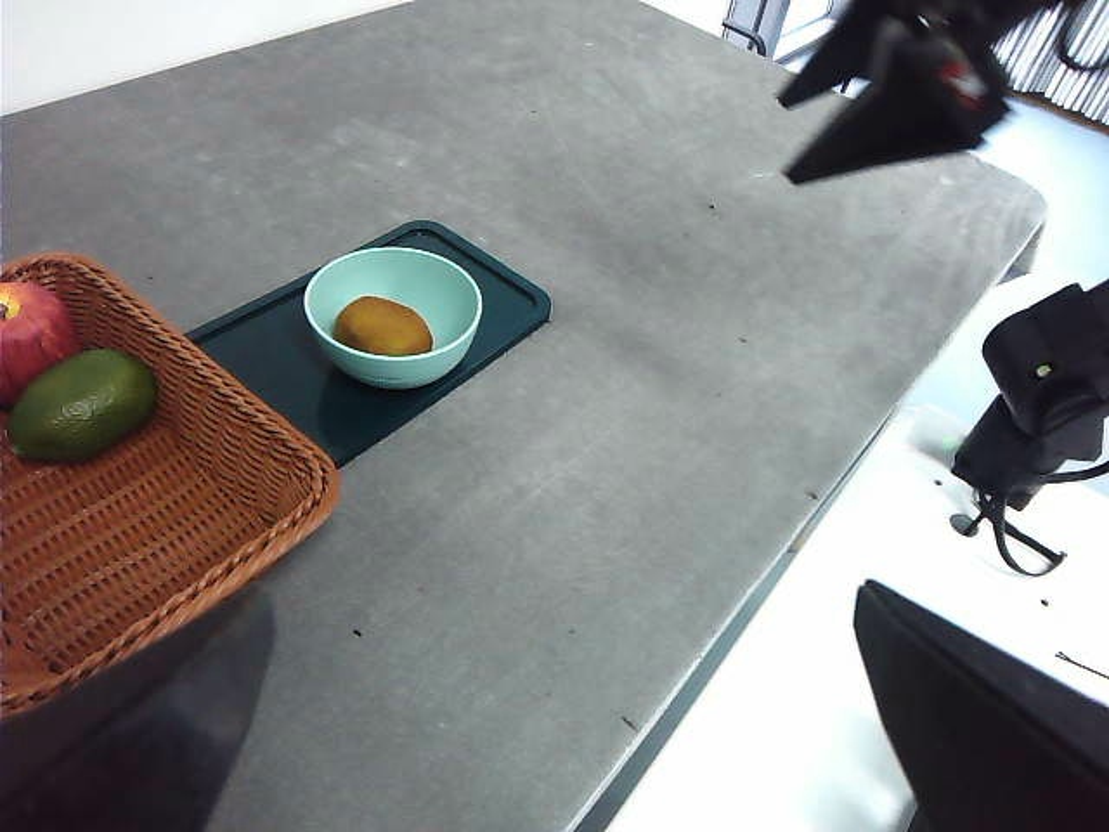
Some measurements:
At its longest, the brownish-orange fruit seen at <385, 326> measures roughly 6.6 cm.
The brownish-orange fruit seen at <385, 326> and the green fruit seen at <78, 403> differ in depth, and the closer of them is the green fruit.
The span of the mint-green bowl seen at <442, 286> from edge to edge is 11.8 cm.
The grey desk seen at <607, 487> lies at a distance from the red fruit seen at <26, 337> of about 36.3 cm.
